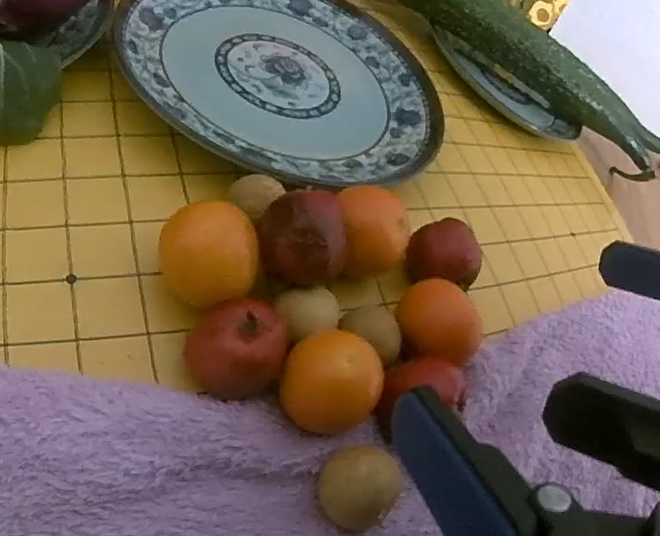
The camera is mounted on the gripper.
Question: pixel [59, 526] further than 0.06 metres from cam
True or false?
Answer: True

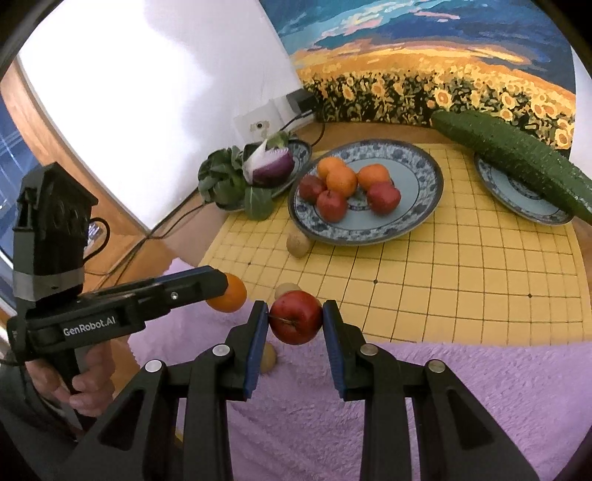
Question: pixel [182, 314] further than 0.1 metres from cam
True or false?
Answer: True

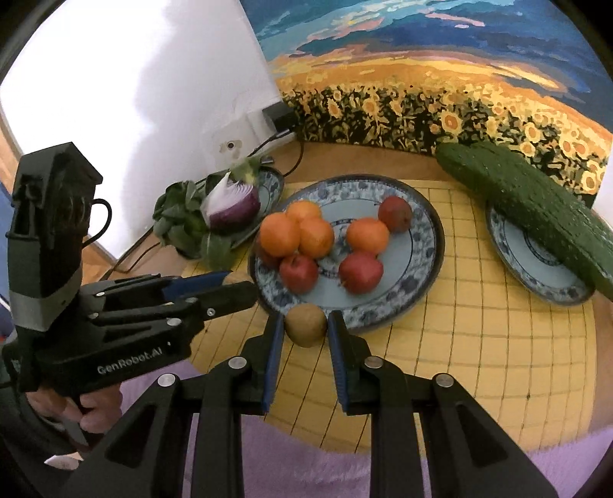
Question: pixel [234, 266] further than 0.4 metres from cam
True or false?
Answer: False

